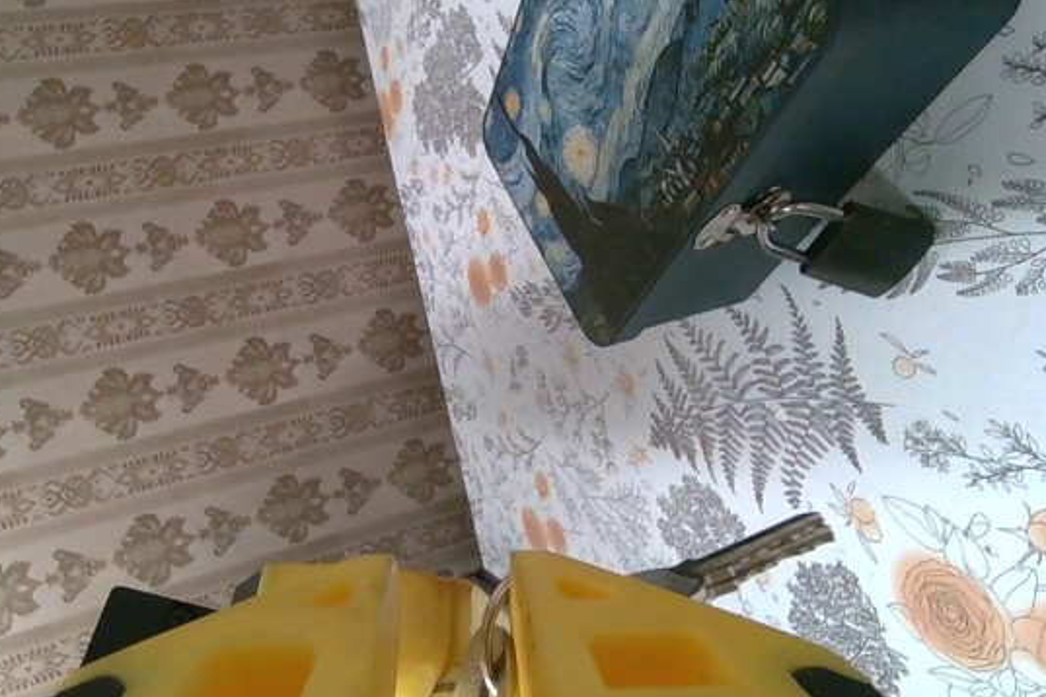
depth from camera for the padlock
(Unit: m) Tell me briefly.
Answer: The depth is 0.247 meters.
The padlock — how long is it, in m? Tell me briefly.
Answer: 0.051 meters, roughly.
Give the 3D distance separating the padlock seen at x=863, y=252 and the dark-blue Starry-Night-print box seen at x=752, y=2. (Unit: m) Tell me briefly.
Answer: It comes to 0.095 meters.
